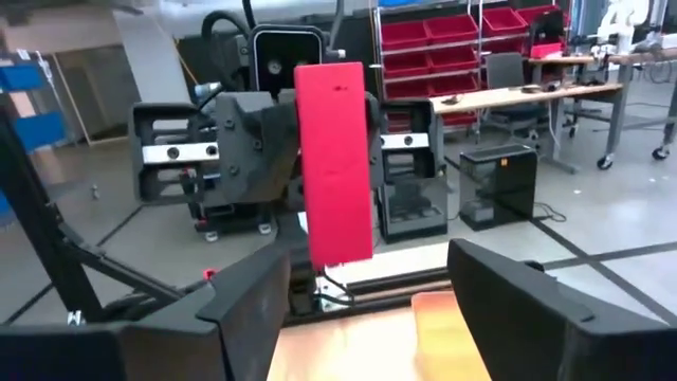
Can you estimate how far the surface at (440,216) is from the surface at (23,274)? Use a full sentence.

The distance separating the surface at (23,274) and the surface at (440,216) is roughly 3.24 meters.

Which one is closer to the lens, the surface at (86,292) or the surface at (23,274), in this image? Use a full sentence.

Of the surface at (86,292) and the surface at (23,274), the shallower in depth is the surface at (86,292).

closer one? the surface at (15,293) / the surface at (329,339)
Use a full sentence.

Between the surface at (15,293) and the surface at (329,339), the one that comes first in depth is the surface at (329,339).

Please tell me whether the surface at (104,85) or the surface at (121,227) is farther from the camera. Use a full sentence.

Between the surface at (104,85) and the surface at (121,227), the one lying at greater depth is the surface at (104,85).

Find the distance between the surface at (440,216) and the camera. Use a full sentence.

Looking through the camera, the surface at (440,216) is about 2.49 meters away.

